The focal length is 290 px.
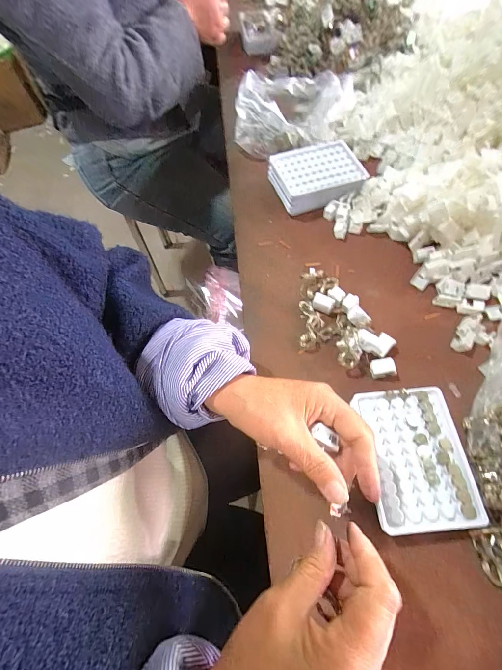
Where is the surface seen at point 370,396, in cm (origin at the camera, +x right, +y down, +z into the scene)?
(13.1, 6.9, 30.9)

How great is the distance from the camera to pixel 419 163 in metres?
0.470

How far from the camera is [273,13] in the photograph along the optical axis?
0.766 m

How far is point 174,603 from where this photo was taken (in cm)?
23.5

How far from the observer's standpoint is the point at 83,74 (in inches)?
22.03

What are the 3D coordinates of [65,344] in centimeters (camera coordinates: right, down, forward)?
(-12.8, 0.8, 20.0)

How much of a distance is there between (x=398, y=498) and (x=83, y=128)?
990mm

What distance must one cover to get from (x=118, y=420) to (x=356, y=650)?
0.211m

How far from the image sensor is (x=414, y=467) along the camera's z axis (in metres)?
0.274

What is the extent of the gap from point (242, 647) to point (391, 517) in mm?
166

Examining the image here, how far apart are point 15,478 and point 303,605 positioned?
0.198 metres

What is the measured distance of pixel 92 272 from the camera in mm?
285

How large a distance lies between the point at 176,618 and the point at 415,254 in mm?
509

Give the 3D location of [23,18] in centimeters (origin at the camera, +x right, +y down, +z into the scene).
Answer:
(-37.1, -51.1, 51.8)

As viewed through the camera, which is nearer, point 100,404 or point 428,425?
point 100,404

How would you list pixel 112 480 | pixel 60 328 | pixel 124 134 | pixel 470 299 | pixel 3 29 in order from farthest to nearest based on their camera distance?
pixel 124 134 → pixel 3 29 → pixel 470 299 → pixel 112 480 → pixel 60 328

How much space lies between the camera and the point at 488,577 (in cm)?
24.7

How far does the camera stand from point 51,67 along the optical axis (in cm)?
57.2

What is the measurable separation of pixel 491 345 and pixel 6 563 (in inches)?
19.75

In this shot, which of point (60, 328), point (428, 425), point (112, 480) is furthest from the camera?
point (428, 425)

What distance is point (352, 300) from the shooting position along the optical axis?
0.375m

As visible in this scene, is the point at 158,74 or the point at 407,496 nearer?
the point at 407,496
